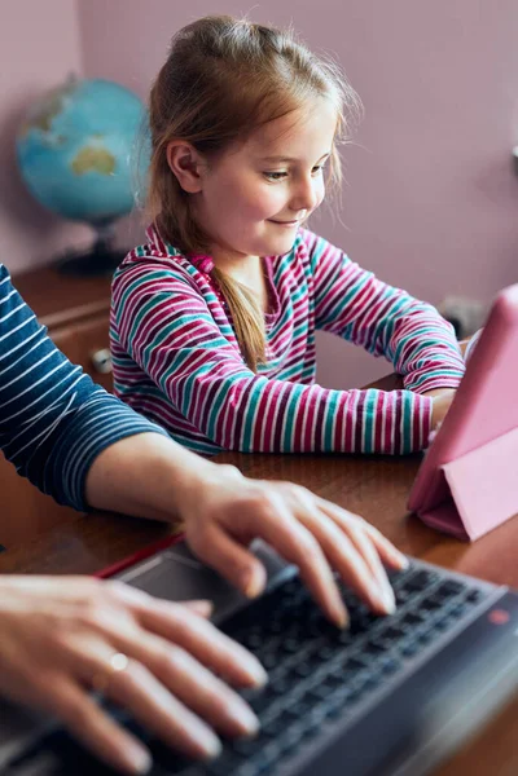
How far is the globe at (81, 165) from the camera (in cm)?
192.2
